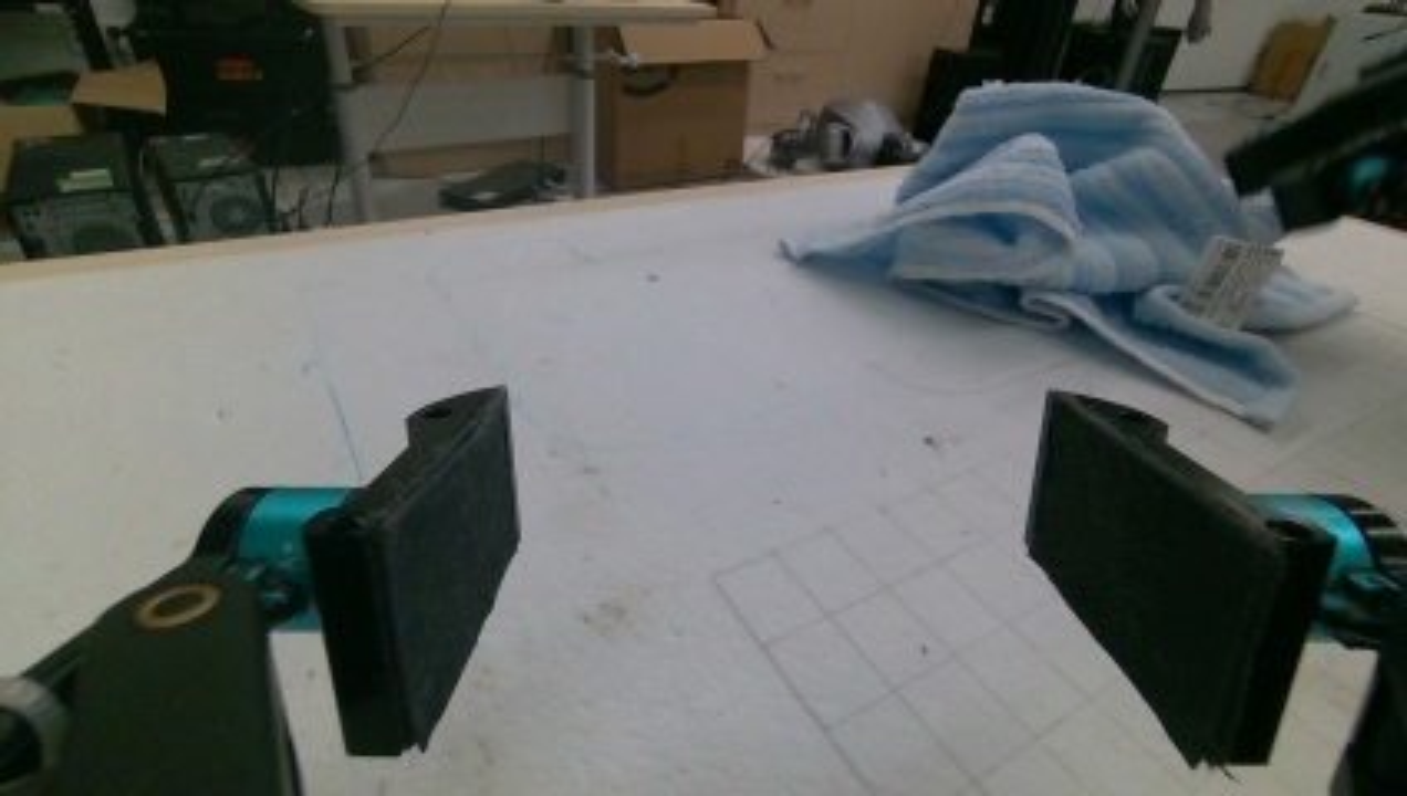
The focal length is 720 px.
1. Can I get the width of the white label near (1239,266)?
2.6 cm
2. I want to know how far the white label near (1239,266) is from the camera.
29.3 cm
